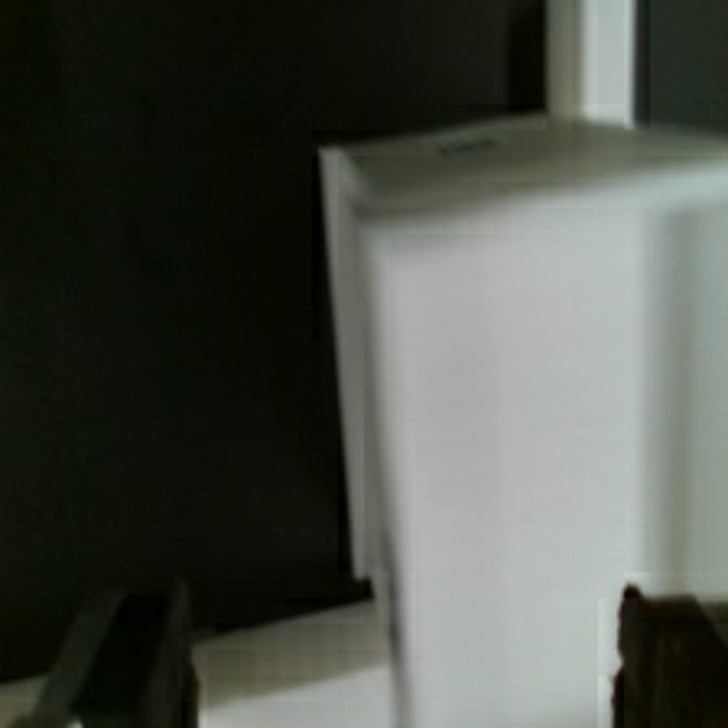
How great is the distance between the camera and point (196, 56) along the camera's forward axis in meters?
0.204

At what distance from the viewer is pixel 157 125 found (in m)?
0.205

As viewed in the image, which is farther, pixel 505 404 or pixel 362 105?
pixel 362 105

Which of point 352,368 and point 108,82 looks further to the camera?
point 352,368

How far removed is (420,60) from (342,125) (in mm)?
36

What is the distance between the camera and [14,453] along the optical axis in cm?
21.6

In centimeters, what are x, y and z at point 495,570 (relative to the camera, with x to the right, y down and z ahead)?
(3.7, 3.5, 15.0)

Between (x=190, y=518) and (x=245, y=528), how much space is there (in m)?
0.025

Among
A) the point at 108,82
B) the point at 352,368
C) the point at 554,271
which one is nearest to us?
the point at 554,271

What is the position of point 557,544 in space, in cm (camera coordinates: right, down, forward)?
(5.6, 3.1, 15.3)

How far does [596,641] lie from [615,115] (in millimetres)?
115

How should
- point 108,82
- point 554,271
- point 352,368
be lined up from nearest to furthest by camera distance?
point 554,271 < point 108,82 < point 352,368

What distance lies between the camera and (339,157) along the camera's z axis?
217mm

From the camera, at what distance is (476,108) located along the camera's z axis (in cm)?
22.4

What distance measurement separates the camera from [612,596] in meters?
0.159

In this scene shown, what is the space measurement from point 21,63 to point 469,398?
182 mm

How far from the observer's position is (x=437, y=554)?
0.145m

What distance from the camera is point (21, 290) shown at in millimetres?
207

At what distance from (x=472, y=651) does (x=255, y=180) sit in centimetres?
13.5

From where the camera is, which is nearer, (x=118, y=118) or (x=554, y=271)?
(x=554, y=271)

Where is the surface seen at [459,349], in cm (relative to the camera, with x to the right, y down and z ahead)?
(2.4, -0.1, 13.7)

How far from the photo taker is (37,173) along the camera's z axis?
0.660 feet

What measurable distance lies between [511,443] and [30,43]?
192mm
